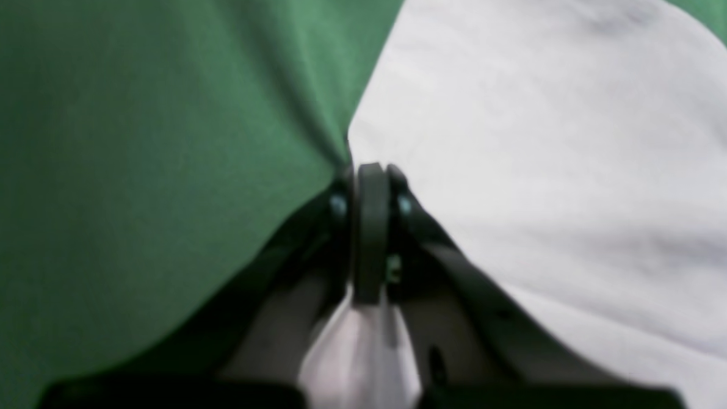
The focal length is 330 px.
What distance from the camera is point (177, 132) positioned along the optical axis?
119 mm

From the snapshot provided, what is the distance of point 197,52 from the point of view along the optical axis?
4.92 inches

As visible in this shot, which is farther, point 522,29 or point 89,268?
point 522,29

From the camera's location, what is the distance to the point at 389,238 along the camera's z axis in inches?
3.98

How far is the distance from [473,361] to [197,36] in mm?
141

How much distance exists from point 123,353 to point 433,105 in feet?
0.448

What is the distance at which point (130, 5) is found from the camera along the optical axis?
126 millimetres

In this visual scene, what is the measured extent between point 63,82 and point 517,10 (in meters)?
0.177

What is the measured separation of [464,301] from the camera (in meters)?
0.066

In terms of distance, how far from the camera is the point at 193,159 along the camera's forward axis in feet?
0.384

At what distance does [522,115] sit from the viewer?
0.128m

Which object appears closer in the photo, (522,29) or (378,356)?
(378,356)

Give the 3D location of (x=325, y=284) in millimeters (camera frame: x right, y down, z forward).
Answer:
(-11, 22, 91)

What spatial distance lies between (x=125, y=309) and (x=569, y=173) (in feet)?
0.529

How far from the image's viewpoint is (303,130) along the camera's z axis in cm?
12.2

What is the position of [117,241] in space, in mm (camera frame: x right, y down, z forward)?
(-83, 12, 111)

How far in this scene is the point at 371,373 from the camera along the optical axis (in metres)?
0.105

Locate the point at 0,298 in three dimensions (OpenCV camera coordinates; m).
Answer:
(-0.118, 0.031, 0.104)

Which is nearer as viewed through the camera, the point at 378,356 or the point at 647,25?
the point at 378,356

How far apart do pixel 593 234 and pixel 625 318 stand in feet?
0.099

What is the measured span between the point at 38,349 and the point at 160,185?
0.063 m
